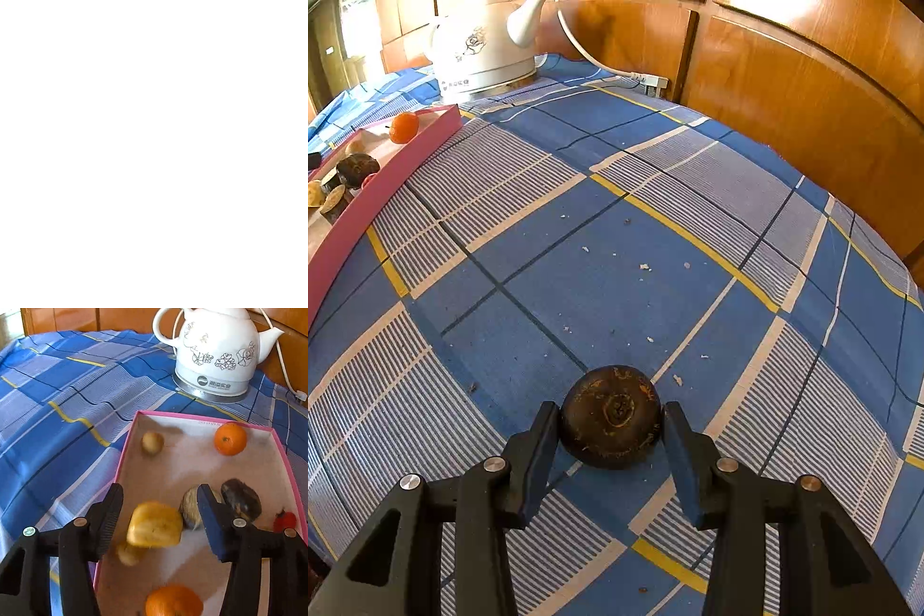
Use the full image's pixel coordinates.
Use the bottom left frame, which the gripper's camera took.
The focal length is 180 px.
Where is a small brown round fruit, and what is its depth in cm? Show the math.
Pixel: (151, 442)
Endpoints: (152, 456), (153, 431)
Size in the image = √((153 − 152)² + (456 − 431)²) = 25 px
Actual size ≈ 2.6 cm
Depth = focal length × actual size / size in the image = 180 × 2.6 / 25 = 18.7 cm
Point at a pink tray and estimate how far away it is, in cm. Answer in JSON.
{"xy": [287, 469], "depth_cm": 16.7}
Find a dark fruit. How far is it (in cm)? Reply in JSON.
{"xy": [241, 499], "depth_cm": 13.2}
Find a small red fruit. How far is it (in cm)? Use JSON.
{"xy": [284, 521], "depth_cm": 13.1}
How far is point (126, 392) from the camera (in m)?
0.274
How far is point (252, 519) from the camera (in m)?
0.132
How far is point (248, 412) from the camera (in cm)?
27.3
